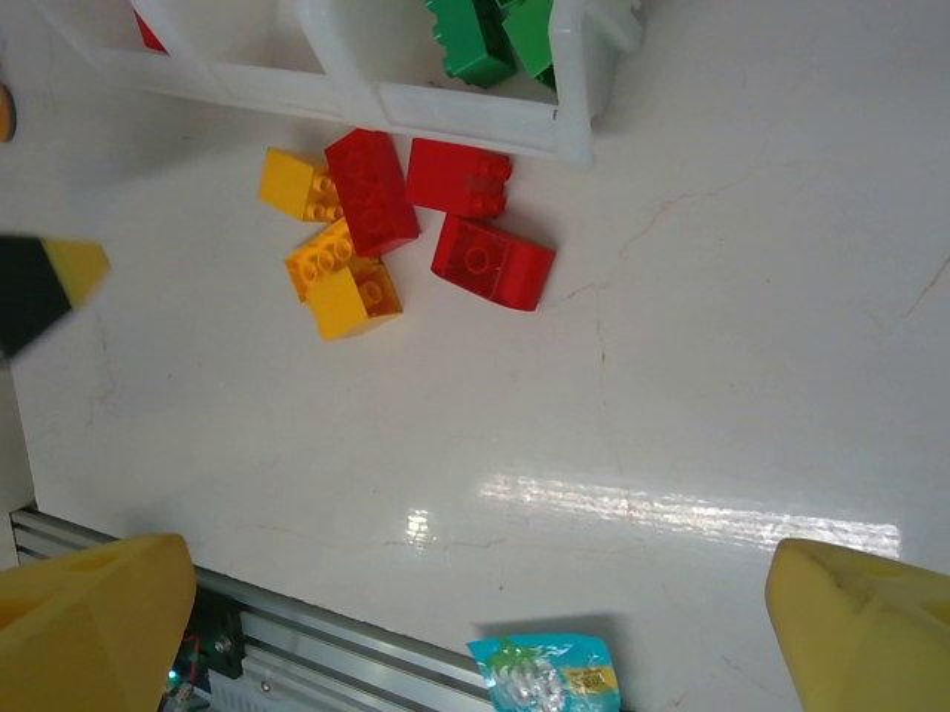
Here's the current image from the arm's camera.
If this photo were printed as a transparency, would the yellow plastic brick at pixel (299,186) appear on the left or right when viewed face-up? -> Left.
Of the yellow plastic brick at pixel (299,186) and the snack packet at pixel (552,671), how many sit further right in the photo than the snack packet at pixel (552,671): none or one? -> None.
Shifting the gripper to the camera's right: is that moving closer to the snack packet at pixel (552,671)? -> Yes.
